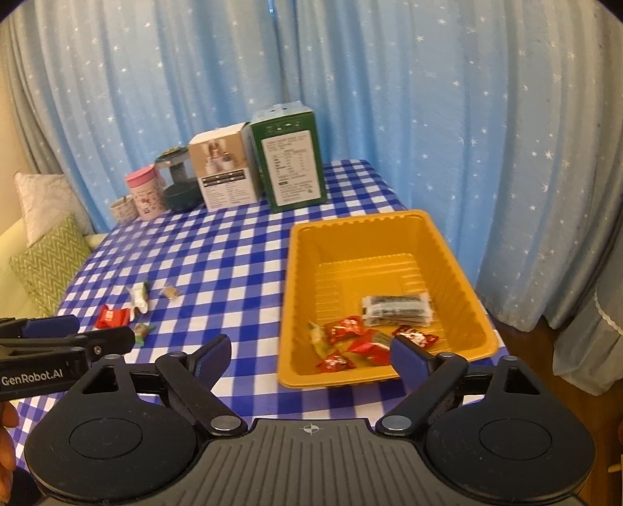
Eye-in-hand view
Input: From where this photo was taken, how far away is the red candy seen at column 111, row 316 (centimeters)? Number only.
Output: 40.8
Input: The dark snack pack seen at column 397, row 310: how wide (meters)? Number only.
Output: 0.036
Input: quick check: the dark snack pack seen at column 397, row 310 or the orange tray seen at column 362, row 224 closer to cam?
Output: dark snack pack
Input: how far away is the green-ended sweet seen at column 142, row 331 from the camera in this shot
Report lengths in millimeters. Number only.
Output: 392
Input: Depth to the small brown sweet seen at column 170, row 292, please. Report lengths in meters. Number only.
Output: 0.459
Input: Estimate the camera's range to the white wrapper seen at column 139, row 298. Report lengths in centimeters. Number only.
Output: 44.0
